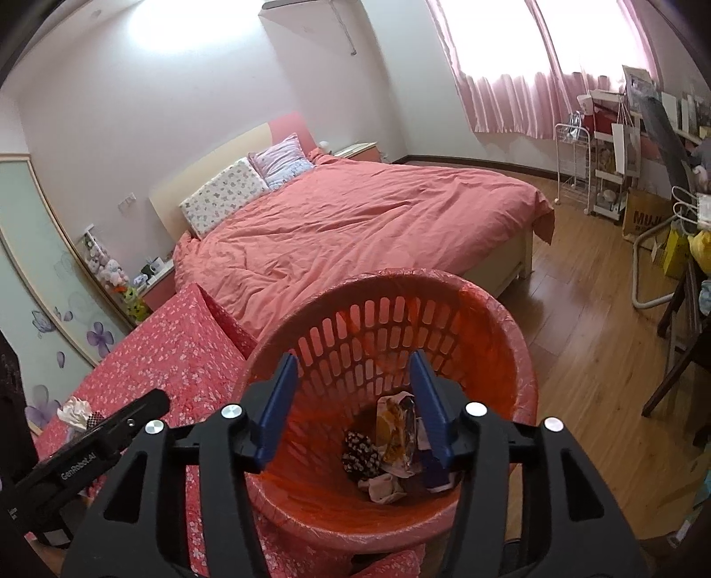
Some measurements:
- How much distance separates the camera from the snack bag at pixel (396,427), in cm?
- 35.0 centimeters.
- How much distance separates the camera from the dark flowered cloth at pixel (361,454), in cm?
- 34.6 centimeters.
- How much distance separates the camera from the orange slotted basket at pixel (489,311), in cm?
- 20.6 centimeters.
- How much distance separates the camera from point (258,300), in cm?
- 76.8 centimeters.
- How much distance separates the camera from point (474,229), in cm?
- 72.0 centimeters.
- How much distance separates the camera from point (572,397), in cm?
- 64.4 centimeters.
